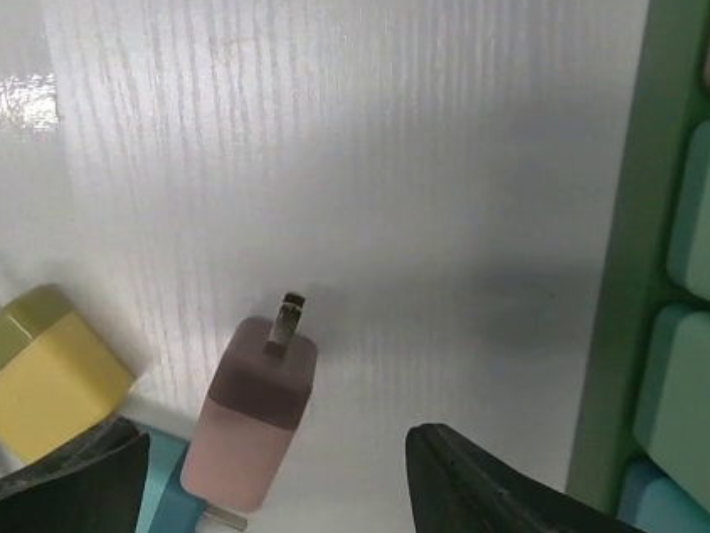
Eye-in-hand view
Is the yellow adapter at x=37, y=379 less or more of a hazard to an arm working on the left side of the view than to one on the right?

More

Counting items across the picture from one side, which side, right or left, should you count from for the teal plug at x=657, y=505 to be counted after the yellow adapter at x=37, y=379?

Left

After turning the image a quarter turn clockwise, would the teal plug at x=657, y=505 sit above or below the teal-and-blue plug at x=172, y=513?

Below

Ranked by vertical place in the image, with rank 1 nearest the top edge, which of the yellow adapter at x=37, y=379 or the teal plug at x=657, y=505 has the lower-numbered rank?

The yellow adapter

If rows were numbered upward starting from the bottom edge, which of the yellow adapter at x=37, y=379 or the teal plug at x=657, y=505 would be in a higher-numbered row?

The yellow adapter

